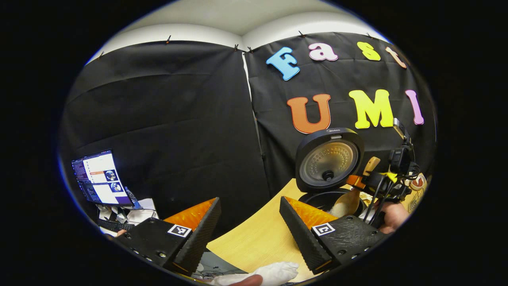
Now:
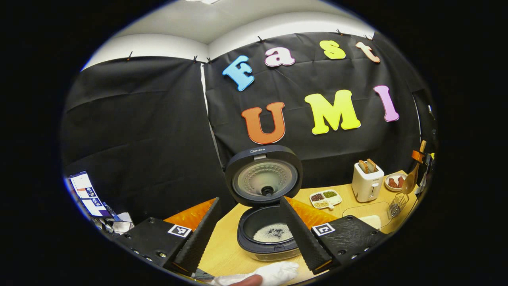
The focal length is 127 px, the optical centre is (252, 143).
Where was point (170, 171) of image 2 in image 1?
[209, 155]
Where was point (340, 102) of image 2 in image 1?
[380, 100]
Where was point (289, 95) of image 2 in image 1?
[335, 89]
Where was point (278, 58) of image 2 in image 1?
[321, 53]
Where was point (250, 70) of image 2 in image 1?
[295, 61]
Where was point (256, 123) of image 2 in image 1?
[302, 112]
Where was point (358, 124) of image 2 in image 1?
[394, 123]
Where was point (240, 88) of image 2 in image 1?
[285, 77]
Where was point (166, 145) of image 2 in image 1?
[207, 128]
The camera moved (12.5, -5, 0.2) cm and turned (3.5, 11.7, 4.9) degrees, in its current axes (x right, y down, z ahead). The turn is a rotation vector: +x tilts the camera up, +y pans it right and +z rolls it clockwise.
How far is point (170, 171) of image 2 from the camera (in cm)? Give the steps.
Match in image 1: (209, 155)
Lens distortion: too large to triangulate
Depth ≈ 69.4 cm
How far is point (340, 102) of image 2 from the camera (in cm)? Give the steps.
Match in image 1: (380, 100)
Lens distortion: too large to triangulate
Depth ≈ 59.4 cm
